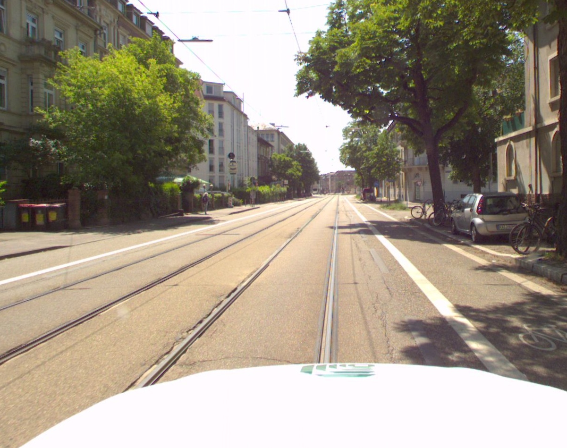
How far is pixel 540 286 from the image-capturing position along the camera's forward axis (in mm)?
6808

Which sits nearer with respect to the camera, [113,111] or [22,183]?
[113,111]

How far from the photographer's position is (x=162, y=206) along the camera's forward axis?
30337 millimetres

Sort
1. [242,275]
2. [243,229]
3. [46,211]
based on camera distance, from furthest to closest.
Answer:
[46,211], [243,229], [242,275]

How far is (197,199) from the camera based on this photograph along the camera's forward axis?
37.3 metres

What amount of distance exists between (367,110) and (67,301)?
1883cm

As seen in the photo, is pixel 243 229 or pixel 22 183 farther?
pixel 22 183

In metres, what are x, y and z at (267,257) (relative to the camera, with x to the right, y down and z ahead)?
(-0.29, 0.74, 10.54)

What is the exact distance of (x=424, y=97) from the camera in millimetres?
20422

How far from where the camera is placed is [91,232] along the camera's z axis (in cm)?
1876

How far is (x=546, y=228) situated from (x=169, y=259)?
8468mm

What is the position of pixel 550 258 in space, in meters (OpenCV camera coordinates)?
(5.16, 0.67, 8.36)

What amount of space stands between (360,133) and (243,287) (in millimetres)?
61103

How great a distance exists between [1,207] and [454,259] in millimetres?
18431

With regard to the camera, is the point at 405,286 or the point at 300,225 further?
the point at 300,225

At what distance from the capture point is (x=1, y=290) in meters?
7.78

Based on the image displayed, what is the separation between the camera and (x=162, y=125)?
2450 centimetres

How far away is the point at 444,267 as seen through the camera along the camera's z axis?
8.58m

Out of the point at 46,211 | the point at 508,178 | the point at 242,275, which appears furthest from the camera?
the point at 508,178

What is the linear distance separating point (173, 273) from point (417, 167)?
164 ft

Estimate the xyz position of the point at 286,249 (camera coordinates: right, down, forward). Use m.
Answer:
(0.15, 0.63, 11.91)

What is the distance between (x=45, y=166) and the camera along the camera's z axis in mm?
28329

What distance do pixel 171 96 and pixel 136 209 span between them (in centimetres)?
669
